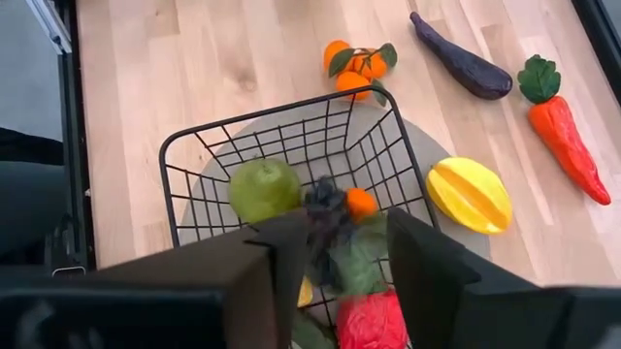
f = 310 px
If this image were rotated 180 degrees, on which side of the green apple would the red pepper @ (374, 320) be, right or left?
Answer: left
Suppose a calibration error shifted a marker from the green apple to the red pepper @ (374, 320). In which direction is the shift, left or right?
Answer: right
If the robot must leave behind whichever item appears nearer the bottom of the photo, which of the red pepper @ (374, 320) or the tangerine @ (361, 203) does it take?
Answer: the tangerine
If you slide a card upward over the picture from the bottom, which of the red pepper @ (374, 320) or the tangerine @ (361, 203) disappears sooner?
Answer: the red pepper
